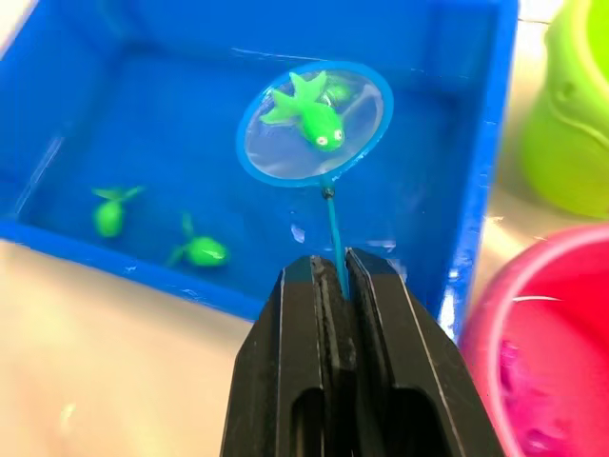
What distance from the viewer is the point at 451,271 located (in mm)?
136

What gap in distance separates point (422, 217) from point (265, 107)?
103mm

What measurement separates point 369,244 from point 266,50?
0.494 ft

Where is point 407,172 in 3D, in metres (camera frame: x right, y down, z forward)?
(0.060, -0.031, 0.215)

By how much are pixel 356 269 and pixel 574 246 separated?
10.0 cm

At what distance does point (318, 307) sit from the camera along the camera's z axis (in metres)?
0.068

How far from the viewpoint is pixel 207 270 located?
0.213 metres

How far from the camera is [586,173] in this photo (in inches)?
6.80

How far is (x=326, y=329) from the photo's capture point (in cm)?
6.5

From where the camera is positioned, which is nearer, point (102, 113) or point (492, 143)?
point (492, 143)

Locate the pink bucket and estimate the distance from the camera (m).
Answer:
(542, 351), 0.179 m

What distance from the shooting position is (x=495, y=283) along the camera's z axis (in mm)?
133

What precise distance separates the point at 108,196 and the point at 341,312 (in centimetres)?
22.1

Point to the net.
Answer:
(315, 123)

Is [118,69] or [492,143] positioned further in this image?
[118,69]

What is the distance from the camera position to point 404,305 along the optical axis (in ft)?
0.219

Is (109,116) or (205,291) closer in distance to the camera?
(205,291)

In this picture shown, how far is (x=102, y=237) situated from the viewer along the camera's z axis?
233mm

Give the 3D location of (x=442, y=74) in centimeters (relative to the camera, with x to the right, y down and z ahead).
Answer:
(8.1, -9.0, 21.8)
